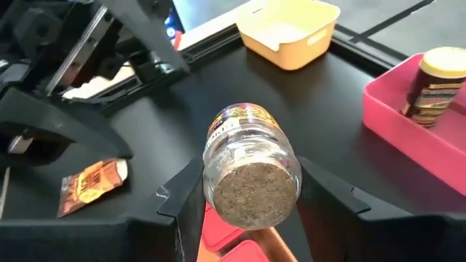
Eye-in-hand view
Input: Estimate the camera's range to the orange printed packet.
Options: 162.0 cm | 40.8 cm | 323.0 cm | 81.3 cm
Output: 40.8 cm
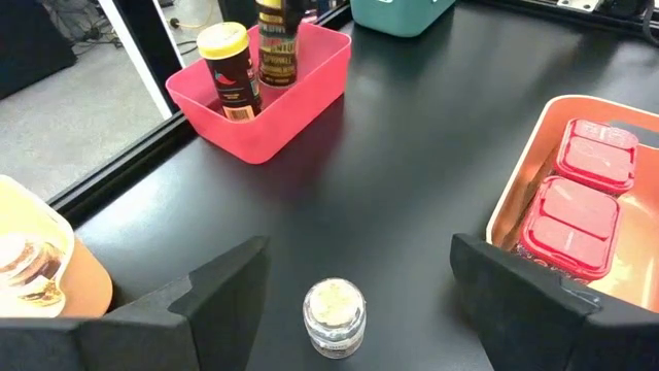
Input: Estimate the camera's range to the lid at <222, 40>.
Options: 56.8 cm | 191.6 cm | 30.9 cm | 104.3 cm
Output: 30.9 cm
